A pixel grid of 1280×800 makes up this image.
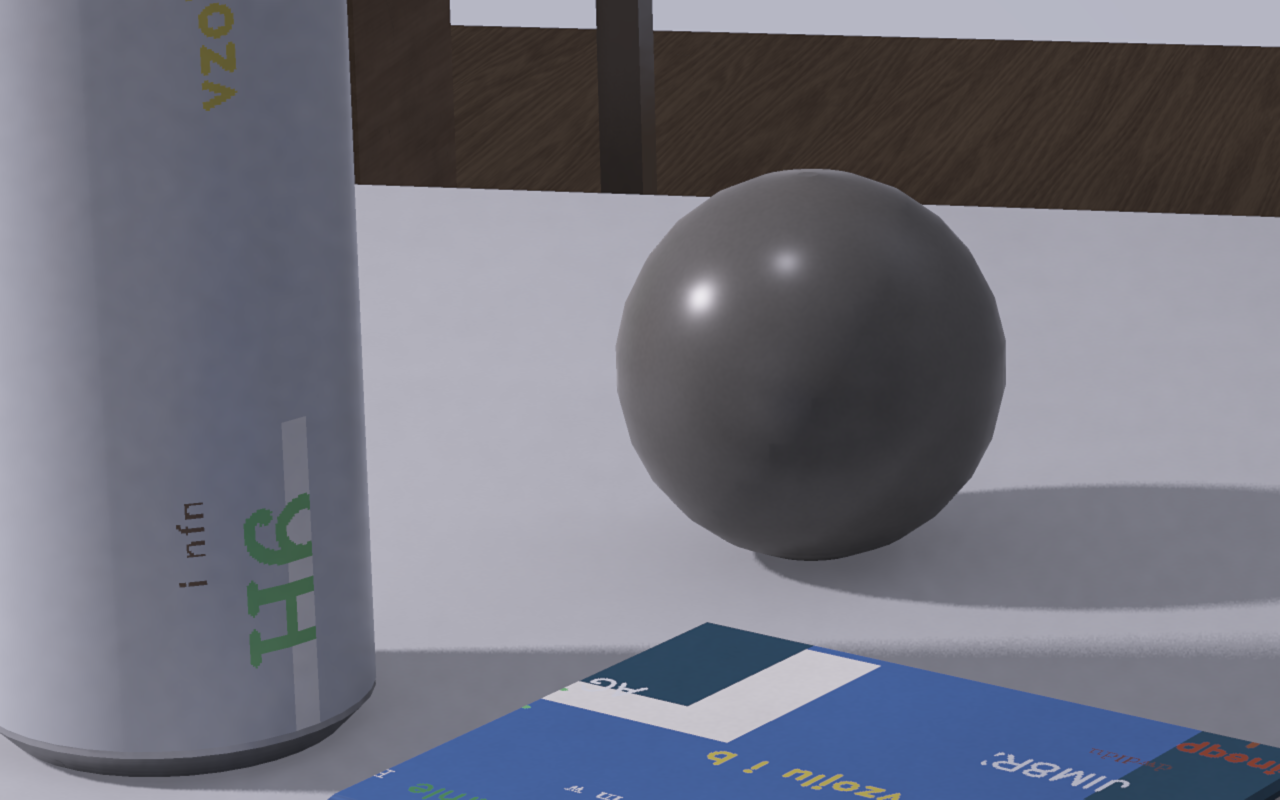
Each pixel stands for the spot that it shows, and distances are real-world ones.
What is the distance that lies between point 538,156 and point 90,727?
3995mm

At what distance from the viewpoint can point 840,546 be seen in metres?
0.66

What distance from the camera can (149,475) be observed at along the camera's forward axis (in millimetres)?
575

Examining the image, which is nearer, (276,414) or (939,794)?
(939,794)

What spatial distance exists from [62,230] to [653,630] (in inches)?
4.61

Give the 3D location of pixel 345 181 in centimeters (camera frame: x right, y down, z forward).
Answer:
(-3.8, -2.8, 58.5)

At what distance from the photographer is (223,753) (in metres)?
0.59

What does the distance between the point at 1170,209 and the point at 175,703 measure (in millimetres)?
3758

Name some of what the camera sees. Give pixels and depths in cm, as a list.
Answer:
- ball (810,364): 63.7 cm

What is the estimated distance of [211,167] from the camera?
566 millimetres

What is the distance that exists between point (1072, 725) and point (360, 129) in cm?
278.6

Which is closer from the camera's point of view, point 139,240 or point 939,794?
point 939,794

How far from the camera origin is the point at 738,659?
54.5cm

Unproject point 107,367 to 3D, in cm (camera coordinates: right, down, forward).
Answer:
(-6.6, -0.4, 57.1)

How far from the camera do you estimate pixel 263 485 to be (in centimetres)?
58.0

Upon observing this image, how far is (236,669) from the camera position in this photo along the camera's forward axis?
1.917 ft

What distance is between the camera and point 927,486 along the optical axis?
650mm

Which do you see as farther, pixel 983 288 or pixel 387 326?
pixel 387 326
